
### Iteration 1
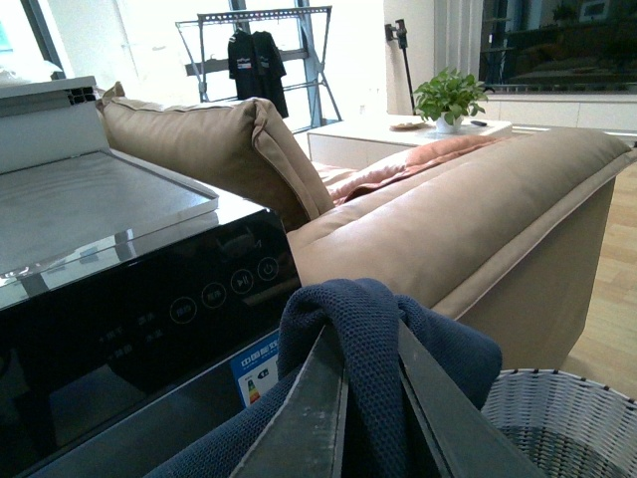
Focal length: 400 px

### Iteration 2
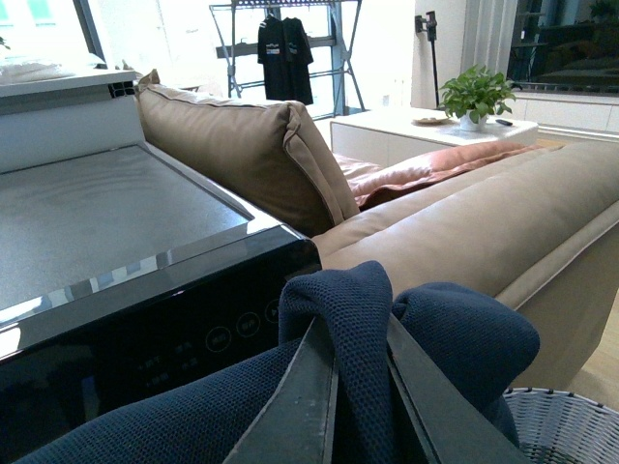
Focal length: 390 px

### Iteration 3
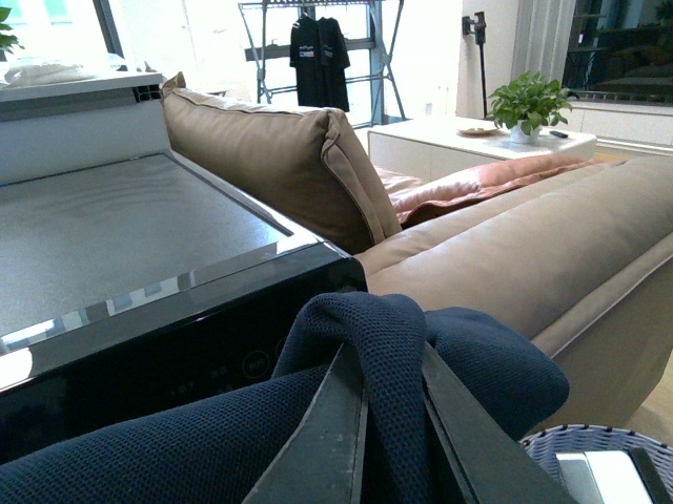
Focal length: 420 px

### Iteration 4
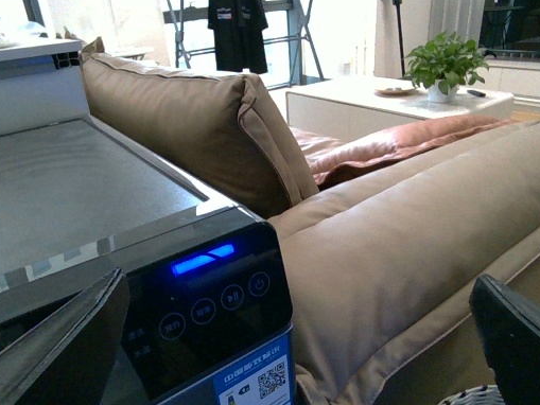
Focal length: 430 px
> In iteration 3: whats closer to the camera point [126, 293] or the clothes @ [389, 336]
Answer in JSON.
{"result": "clothes @ [389, 336]"}
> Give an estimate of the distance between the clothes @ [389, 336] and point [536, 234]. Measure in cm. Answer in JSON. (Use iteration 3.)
{"result_cm": 57.5}
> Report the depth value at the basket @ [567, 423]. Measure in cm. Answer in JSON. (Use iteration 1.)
{"result_cm": 62.9}
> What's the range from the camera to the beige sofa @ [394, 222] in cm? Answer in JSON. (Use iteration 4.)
{"result_cm": 54.1}
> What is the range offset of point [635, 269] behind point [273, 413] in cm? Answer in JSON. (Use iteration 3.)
{"result_cm": 54.3}
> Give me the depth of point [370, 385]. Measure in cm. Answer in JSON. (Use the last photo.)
{"result_cm": 41.1}
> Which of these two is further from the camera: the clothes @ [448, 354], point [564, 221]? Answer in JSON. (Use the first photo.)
{"result": "point [564, 221]"}
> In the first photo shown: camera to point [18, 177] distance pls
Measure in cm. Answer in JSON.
{"result_cm": 53.8}
